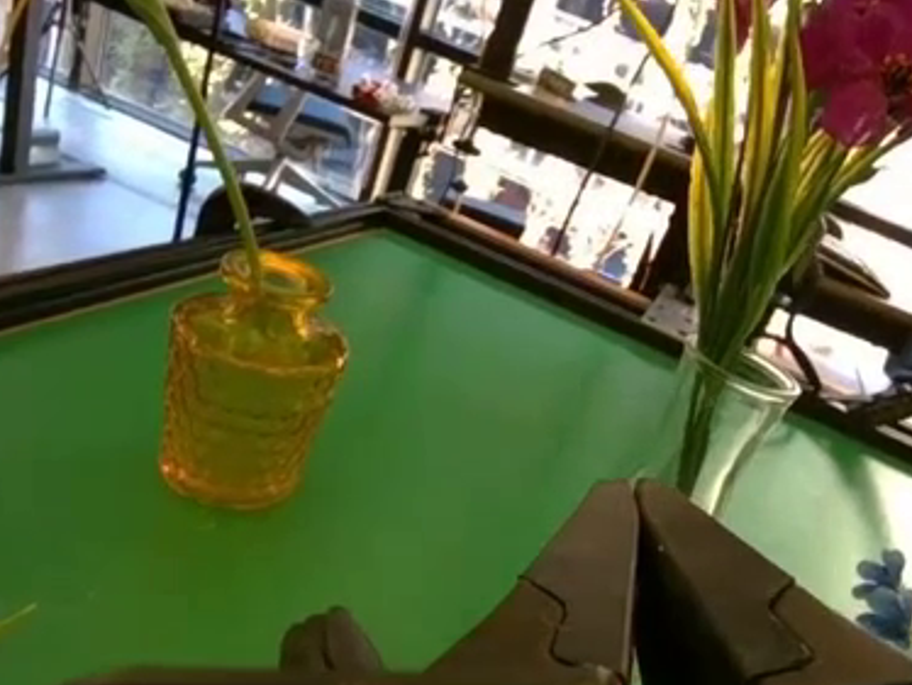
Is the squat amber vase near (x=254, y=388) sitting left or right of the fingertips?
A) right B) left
B
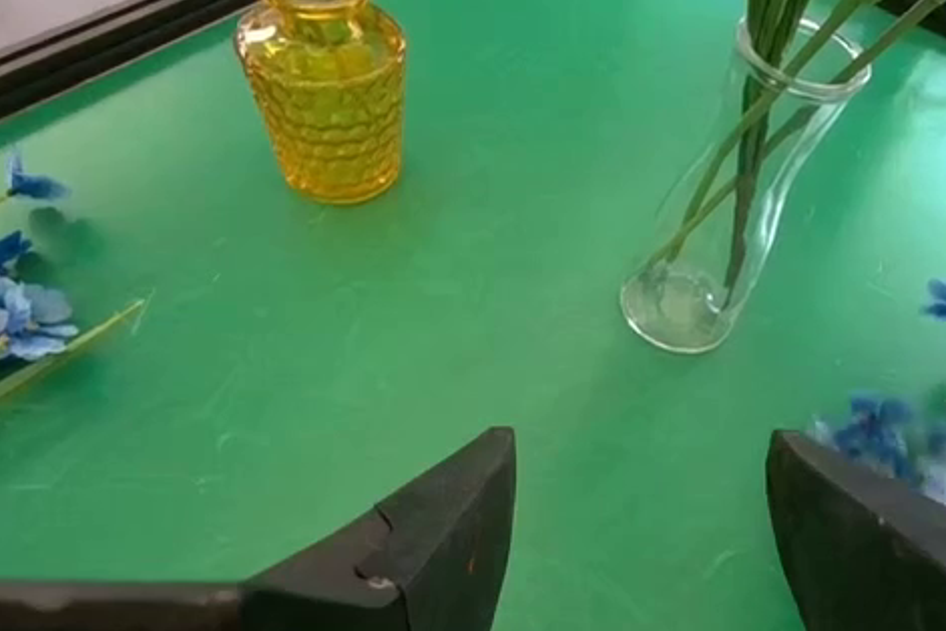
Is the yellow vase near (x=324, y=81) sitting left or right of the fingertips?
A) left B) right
A
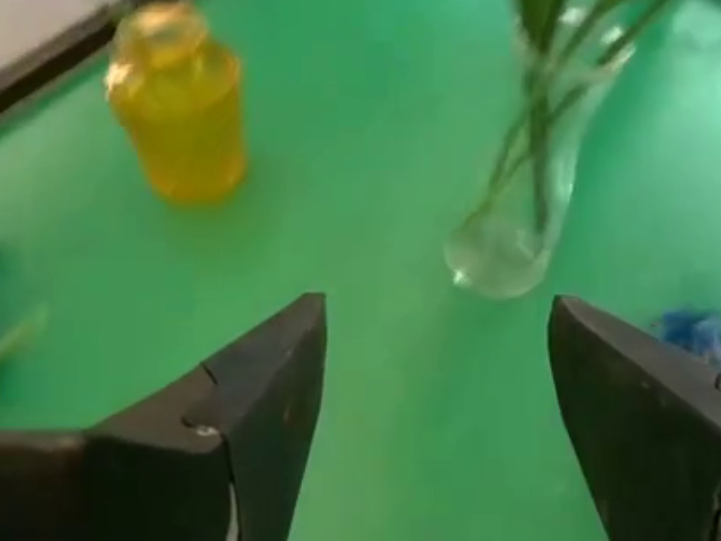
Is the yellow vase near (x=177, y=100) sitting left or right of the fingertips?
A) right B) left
B
